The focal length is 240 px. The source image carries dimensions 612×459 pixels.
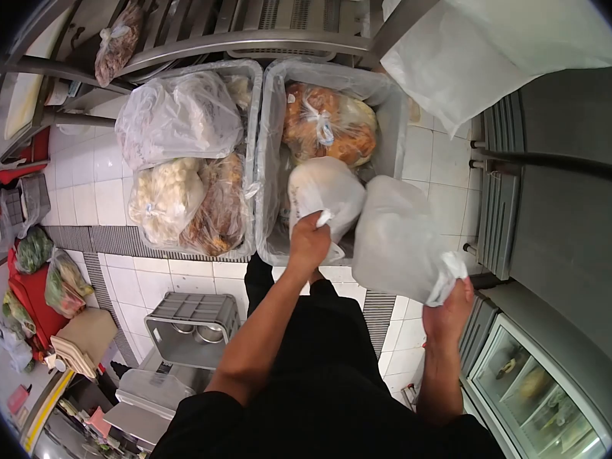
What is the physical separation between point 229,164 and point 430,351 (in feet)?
1.919

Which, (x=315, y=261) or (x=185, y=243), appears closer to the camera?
(x=315, y=261)

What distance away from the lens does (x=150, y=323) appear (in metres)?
1.075

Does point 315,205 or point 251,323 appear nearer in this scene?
point 251,323

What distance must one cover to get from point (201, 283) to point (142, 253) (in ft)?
1.522

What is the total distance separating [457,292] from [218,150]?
0.557 meters

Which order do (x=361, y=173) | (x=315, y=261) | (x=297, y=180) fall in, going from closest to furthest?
(x=315, y=261), (x=297, y=180), (x=361, y=173)

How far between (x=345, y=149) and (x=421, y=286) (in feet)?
1.444

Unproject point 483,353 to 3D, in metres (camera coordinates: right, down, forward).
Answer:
(0.999, 0.696, 0.910)

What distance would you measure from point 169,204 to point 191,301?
0.924 m

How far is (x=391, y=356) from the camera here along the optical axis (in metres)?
1.522

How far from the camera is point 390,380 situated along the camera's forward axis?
163.6 cm

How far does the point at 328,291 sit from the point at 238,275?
57.4 cm

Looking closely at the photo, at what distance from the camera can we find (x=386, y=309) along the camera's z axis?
55.06 inches

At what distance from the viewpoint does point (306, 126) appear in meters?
0.584

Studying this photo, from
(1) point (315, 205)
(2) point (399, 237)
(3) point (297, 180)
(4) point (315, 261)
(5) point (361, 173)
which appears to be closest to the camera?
(2) point (399, 237)

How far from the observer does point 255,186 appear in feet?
1.803

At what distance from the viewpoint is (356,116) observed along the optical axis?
0.596 m

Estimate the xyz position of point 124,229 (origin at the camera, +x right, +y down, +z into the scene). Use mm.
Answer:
(-1186, -11, 1201)

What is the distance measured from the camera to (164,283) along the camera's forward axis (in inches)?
51.39

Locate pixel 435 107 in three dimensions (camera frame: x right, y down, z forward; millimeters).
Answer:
(292, -282, 427)

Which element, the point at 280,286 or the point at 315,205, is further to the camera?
the point at 315,205

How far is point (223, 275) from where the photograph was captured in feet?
4.251
